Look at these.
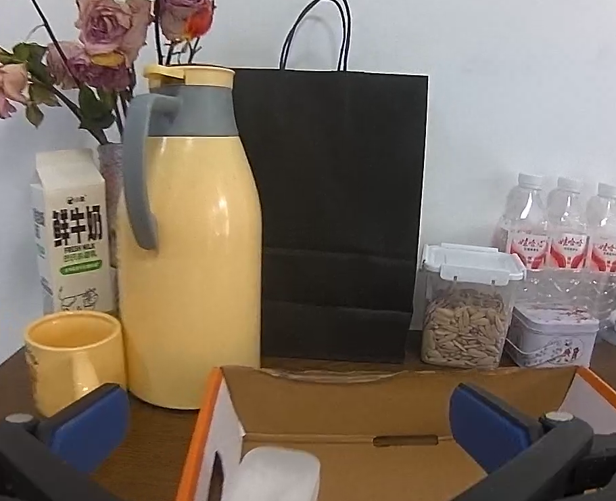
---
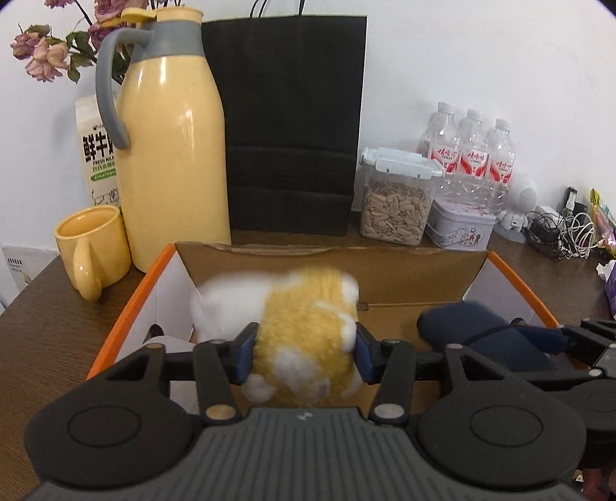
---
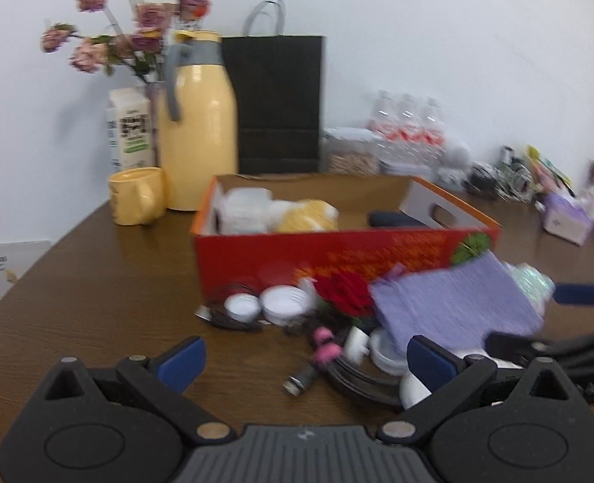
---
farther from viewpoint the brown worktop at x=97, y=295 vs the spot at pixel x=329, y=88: The spot at pixel x=329, y=88
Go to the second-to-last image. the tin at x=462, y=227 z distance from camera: 15.7 inches
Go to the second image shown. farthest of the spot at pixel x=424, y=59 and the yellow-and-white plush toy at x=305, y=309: The spot at pixel x=424, y=59
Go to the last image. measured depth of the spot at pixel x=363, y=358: 9.0 inches
